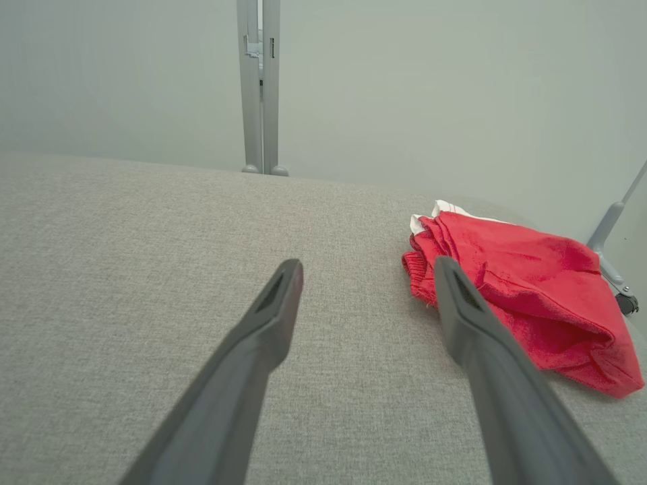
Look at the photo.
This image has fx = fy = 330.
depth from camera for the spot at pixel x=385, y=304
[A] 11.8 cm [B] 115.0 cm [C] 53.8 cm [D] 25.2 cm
[D]
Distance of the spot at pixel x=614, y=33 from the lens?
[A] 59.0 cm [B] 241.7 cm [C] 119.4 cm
[A]
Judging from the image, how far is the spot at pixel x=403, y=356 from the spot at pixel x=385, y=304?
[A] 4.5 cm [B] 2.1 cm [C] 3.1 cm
[A]
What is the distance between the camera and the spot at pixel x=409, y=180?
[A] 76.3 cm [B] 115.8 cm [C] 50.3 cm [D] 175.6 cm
[A]
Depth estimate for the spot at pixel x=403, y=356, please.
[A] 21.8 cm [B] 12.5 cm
[A]
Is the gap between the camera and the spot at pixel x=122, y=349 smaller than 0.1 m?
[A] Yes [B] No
[B]
